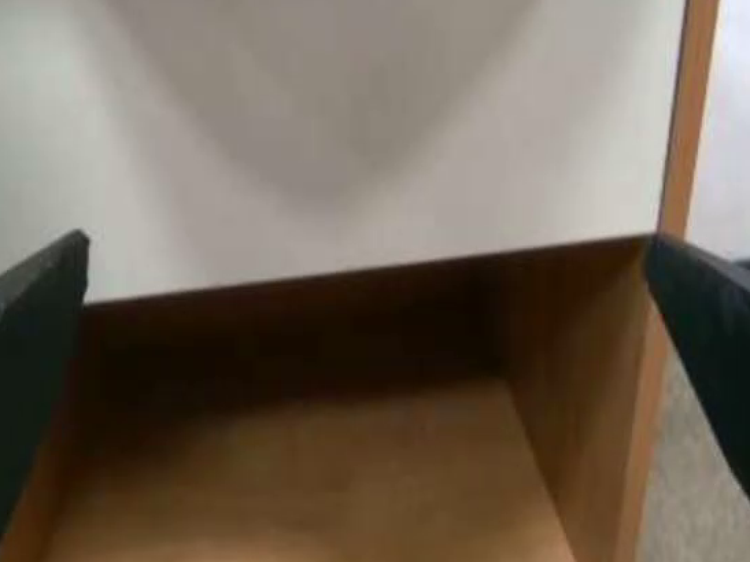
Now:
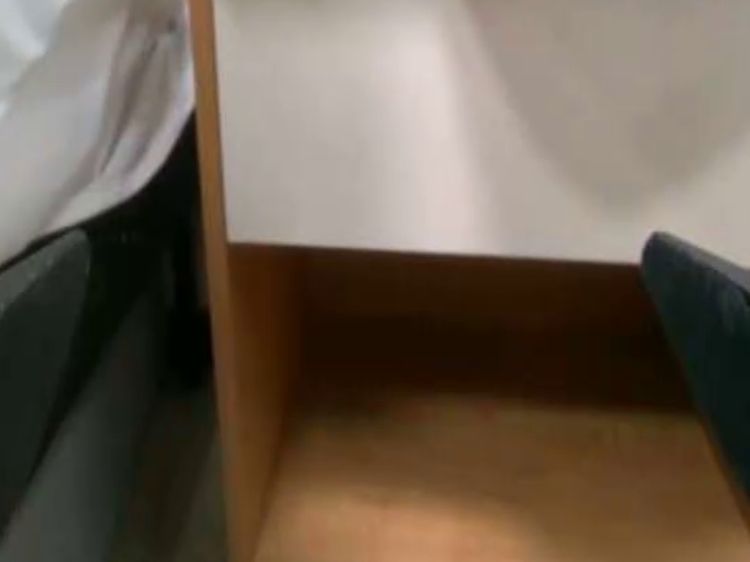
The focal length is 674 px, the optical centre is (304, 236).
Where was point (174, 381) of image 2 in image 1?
out of view
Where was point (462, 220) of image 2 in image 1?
[152, 257]
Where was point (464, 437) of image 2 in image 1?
[262, 461]
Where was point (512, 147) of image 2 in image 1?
[190, 159]
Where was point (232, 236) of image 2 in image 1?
out of view
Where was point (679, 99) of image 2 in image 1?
[375, 73]
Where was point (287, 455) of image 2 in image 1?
[60, 528]
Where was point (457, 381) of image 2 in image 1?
[259, 395]
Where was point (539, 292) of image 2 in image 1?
[346, 277]
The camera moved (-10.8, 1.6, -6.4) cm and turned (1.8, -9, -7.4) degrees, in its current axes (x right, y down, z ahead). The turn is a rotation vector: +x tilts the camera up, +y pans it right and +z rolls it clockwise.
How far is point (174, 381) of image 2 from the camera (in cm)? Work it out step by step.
Same point in image 1: out of view, so can't triangulate
Depth ≈ 73.9 cm
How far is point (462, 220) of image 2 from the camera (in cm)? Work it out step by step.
Same point in image 1: (152, 257)
Lens distortion: small
With the camera's turn undone = (152, 257) rotated by (-1.8, 9, 7.4) degrees = (257, 265)
Disparity in x = 257 - 462 = -205 px
Pixels from centre = 257 - 304 = -47 px
Depth = (focal length × move right - pixels from centre × move ahead) / disparity = (674 × (-10.8) - (-47) × (-6.4)) / (-205) = (-7279.2 - 300.8) / (-205) = -7580 / (-205) = 37.0 cm
